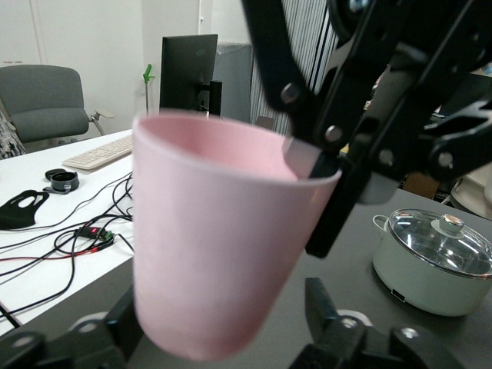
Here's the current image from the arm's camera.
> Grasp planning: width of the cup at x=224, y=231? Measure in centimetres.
My estimate is 5.7 cm.
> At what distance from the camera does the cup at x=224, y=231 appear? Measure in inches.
Around 3.3 in.
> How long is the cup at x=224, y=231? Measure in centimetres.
Looks like 9.6 cm.
